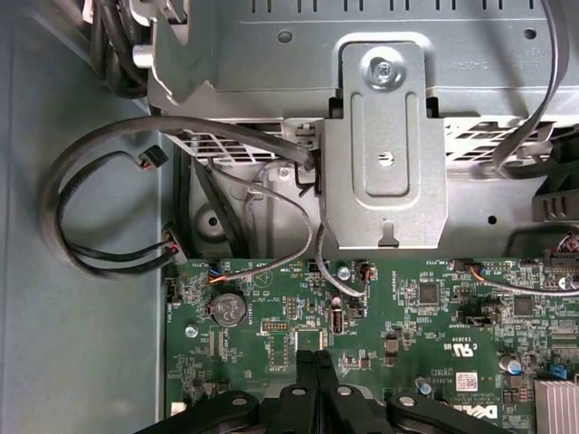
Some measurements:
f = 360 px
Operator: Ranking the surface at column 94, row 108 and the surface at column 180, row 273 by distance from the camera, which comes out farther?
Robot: The surface at column 180, row 273
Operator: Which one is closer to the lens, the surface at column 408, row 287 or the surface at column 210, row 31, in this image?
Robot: The surface at column 210, row 31
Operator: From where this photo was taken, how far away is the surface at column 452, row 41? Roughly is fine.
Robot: 14 cm
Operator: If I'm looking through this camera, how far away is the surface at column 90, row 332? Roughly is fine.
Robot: 15 cm
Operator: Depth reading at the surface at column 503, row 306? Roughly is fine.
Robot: 22 cm
